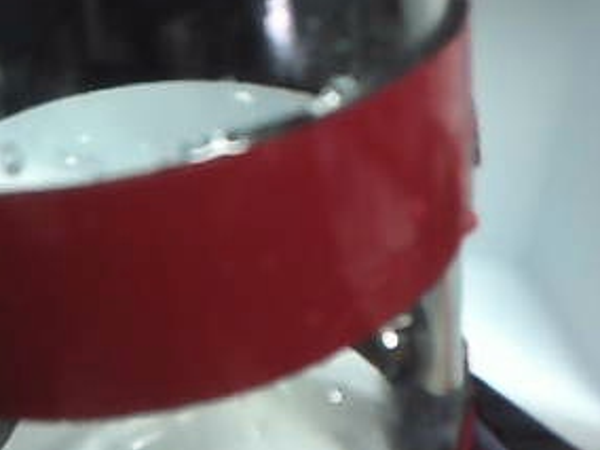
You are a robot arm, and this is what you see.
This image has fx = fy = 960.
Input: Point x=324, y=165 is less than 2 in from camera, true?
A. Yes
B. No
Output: B
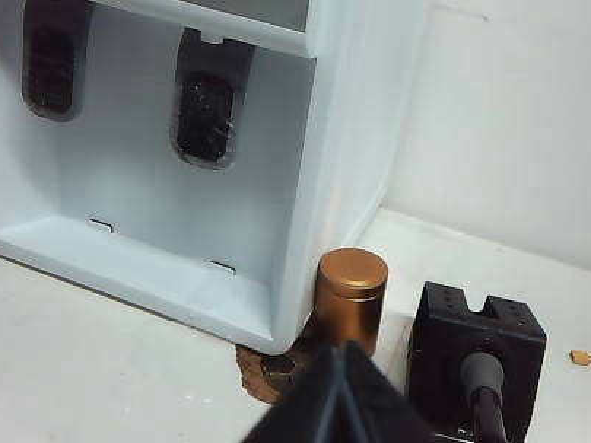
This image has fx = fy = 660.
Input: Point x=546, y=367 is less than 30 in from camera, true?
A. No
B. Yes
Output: B
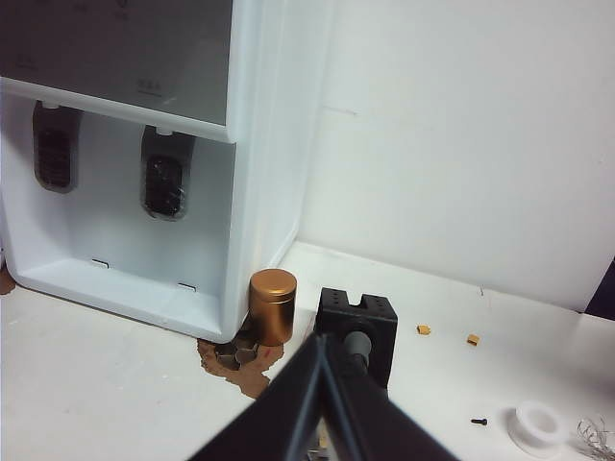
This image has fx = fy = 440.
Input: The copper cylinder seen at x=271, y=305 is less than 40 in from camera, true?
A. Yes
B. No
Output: A
